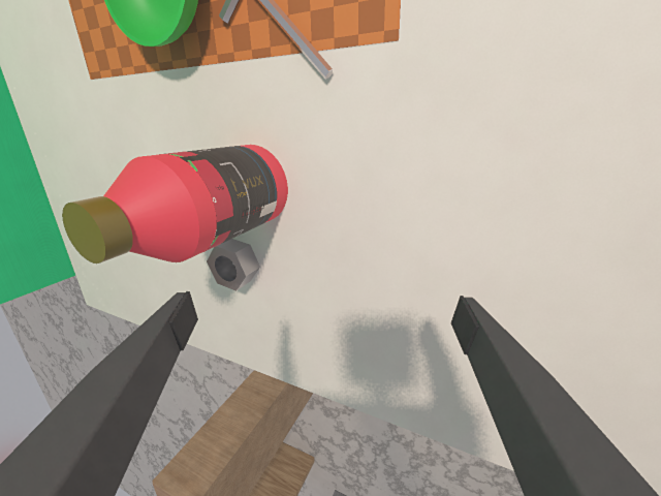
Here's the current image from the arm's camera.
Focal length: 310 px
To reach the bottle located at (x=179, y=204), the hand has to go left.
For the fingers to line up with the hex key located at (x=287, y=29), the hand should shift 2.4 cm to the left.
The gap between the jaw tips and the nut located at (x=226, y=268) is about 19.0 cm.
